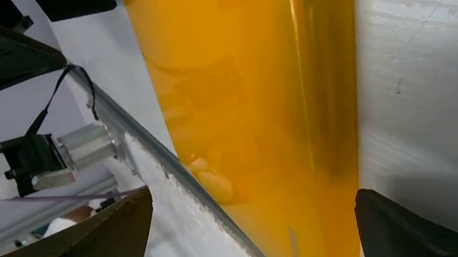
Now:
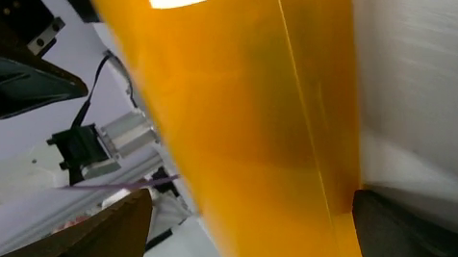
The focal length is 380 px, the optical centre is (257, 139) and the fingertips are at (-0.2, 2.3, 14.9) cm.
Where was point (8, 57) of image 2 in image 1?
out of view
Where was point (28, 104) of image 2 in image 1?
[6, 81]
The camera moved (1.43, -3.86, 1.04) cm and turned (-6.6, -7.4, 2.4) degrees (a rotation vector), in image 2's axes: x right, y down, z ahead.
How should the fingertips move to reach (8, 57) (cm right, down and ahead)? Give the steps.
In image 1: out of view, so can't triangulate
Estimated depth ≈ 22.4 cm
Right of the camera ≈ -14.9 cm
Down from the camera ≈ -4.9 cm
From the fingertips = (right, down, depth) - fingertips = (-14.9, -4.9, 22.4) - (-0.2, 2.3, 14.9) = (-14.7, -7.2, 7.5) cm
Between the fingers? no
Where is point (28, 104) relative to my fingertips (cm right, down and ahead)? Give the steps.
In image 1: (6, 81)
Lens distortion: small
With the camera's turn undone = (6, 81) rotated by (6.6, 7.4, -2.4) degrees = (64, 50)
Disparity in y = 50 - 104 = -54 px
Pixels from centre = 50 - 139 = -89 px
Depth = (focal length × move down - pixels from centre × move ahead) / disparity = (380 × (-3.86) - (-89) × 1.04) / (-54) = (-1466.8 - (-92.56)) / (-54) = -1374.24 / (-54) = 25.4 cm
Right of the camera ≈ -15.6 cm
Down from the camera ≈ -2.4 cm
From the fingertips = (right, down, depth) - fingertips = (-15.6, -2.4, 25.4) - (-0.2, 2.3, 14.9) = (-15.4, -4.7, 10.5) cm
Between the fingers? no
